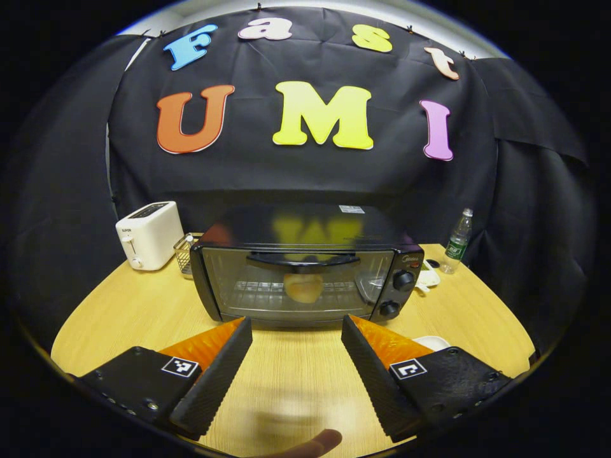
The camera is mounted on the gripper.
Can you tell if pixel (x=310, y=289) is more than 20 in away from the camera? Answer in JSON.
=> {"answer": false}
Compare pixel (x=367, y=316) with pixel (x=247, y=134): which one is closer to the camera? Answer in JSON.
=> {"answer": "pixel (x=367, y=316)"}
From the camera, how far is pixel (x=333, y=378) (inches)? Answer in JSON.
=> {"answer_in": 8.5}
Estimate the distance between the camera and pixel (x=393, y=157). In inches, please. Answer in JSON.
=> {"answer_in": 24.0}
Estimate the camera's range to pixel (x=174, y=152). In inches, please. Answer in JSON.
=> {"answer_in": 21.1}
What is the distance between the camera and pixel (x=141, y=182) (inches)? Answer in JSON.
=> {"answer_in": 21.6}
Can you measure pixel (x=174, y=152) to pixel (x=333, y=378) (inches)? Answer in JSON.
=> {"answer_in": 31.1}
